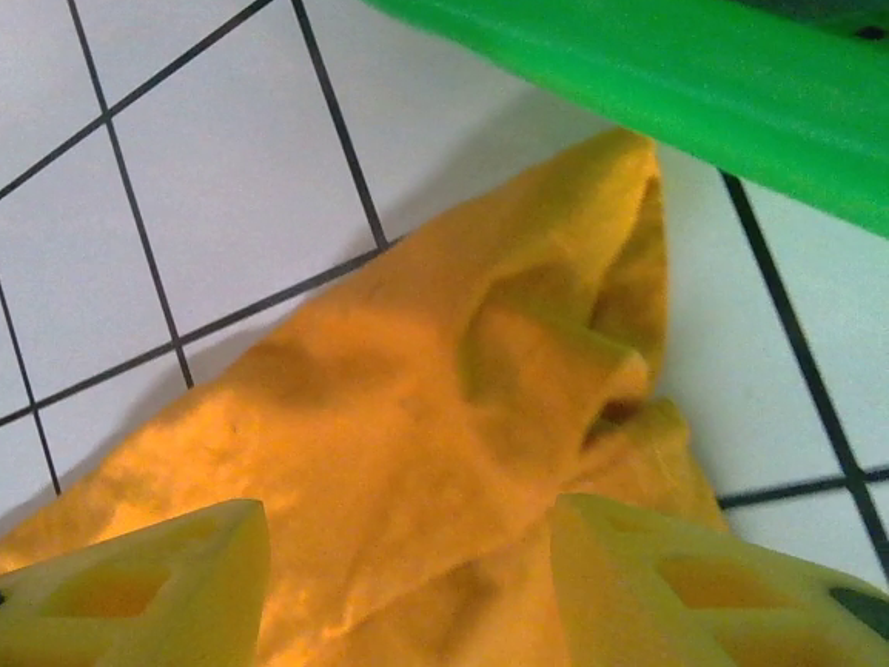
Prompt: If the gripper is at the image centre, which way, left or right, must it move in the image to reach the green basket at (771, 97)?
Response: right

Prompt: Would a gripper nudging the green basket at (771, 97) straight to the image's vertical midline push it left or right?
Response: left

